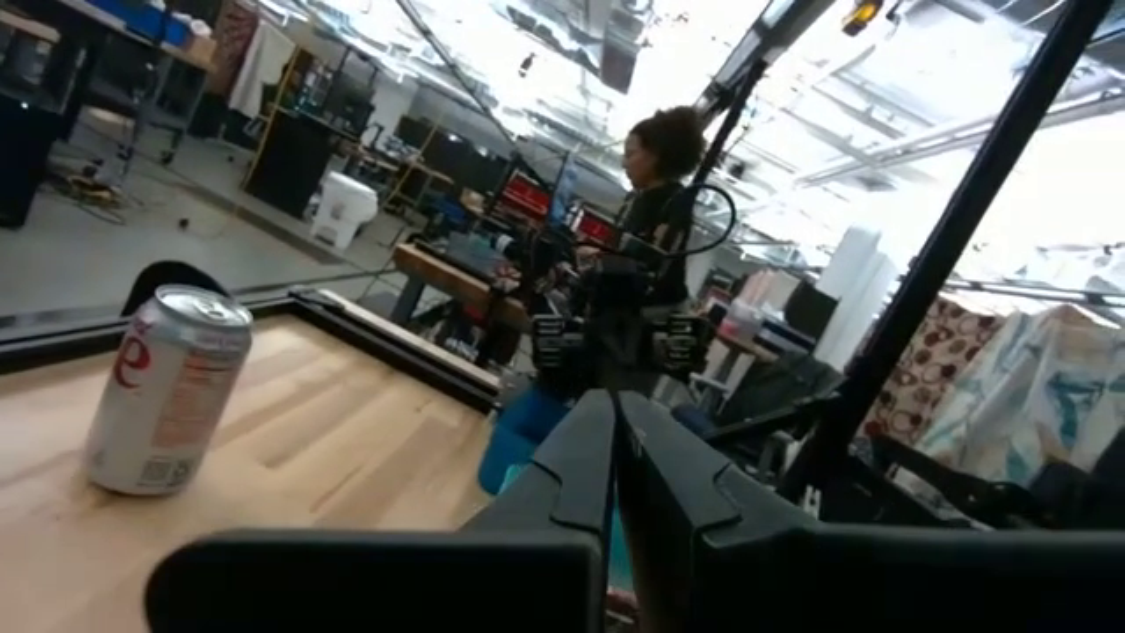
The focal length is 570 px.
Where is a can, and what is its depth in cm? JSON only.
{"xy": [185, 343], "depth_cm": 33.0}
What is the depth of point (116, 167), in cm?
413.0
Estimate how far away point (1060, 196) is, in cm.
348.7
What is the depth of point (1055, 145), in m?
3.232
